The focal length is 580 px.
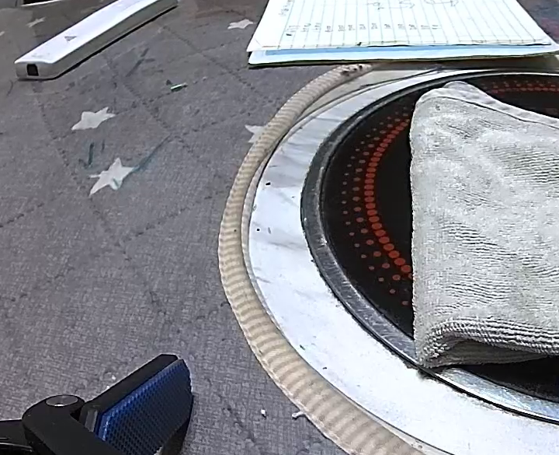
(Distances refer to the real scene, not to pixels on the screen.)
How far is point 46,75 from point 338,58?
0.200 meters

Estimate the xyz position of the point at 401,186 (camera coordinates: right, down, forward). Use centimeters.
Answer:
(4.8, -1.7, 23.0)

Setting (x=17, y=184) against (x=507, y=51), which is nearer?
(x=17, y=184)

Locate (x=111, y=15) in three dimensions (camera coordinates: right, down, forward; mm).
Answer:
(-139, -167, 431)

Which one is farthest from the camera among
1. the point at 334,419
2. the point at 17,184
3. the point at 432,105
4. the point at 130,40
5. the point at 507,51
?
the point at 130,40

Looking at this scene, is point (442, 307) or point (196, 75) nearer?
point (442, 307)

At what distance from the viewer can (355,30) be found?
35.8cm

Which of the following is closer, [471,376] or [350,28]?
[471,376]

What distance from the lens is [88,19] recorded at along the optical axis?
1.411 feet

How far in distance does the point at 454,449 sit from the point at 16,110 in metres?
0.322

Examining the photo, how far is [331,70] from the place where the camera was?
31.9cm

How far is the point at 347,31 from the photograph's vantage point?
356 millimetres

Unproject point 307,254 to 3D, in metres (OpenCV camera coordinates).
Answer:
(0.010, 0.009, 0.204)

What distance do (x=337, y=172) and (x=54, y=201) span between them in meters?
0.126

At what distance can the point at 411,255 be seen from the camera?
0.197 m

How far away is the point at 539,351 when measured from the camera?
14.6 centimetres

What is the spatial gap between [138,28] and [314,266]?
1.023 feet

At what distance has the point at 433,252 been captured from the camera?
0.179m

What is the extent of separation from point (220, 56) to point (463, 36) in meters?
0.153

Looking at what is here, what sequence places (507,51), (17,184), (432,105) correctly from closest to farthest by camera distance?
1. (432,105)
2. (17,184)
3. (507,51)

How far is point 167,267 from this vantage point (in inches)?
7.96

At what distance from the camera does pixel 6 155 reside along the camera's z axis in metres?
0.291

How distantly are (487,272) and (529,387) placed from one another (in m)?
0.039
